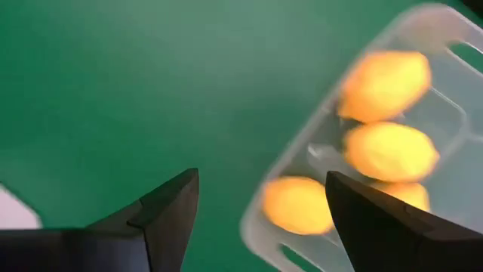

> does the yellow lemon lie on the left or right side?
right
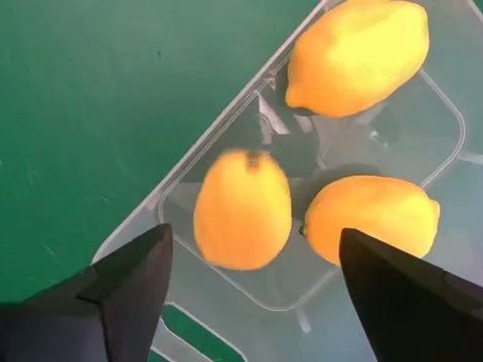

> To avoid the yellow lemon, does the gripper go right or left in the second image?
left
